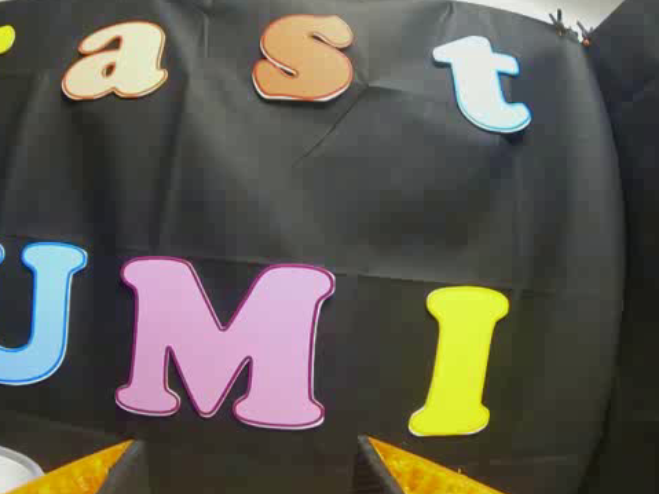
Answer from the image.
depth of pixel (139, 0)
Give it in m. Just the number.
=> 0.792
I'm trying to tell which is farther from the camera, pixel (542, 319) or pixel (160, 447).
=> pixel (542, 319)
For this photo, is pixel (172, 3) or pixel (29, 280) closer to the camera?
=> pixel (29, 280)
